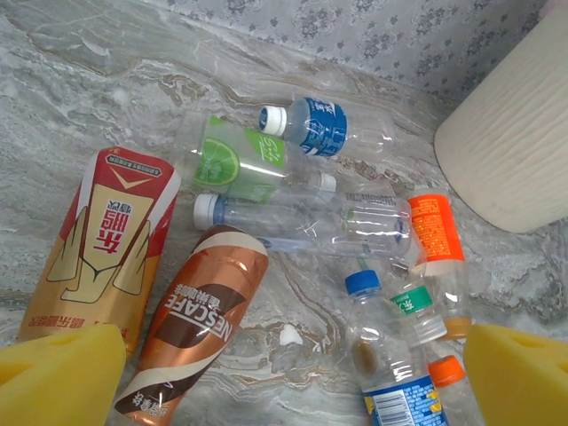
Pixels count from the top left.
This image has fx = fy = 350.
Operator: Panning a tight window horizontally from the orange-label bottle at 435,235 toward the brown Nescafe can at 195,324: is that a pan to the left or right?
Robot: left
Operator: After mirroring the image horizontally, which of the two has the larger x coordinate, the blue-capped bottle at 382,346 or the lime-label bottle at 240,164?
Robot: the lime-label bottle
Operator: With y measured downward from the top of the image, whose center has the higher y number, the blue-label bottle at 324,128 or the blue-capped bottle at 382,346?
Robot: the blue-capped bottle
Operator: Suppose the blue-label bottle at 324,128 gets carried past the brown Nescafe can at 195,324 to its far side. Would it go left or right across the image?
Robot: left
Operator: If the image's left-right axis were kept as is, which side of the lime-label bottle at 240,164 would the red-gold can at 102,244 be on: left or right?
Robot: left
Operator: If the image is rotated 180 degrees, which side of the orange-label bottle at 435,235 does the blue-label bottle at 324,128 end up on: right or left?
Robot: right
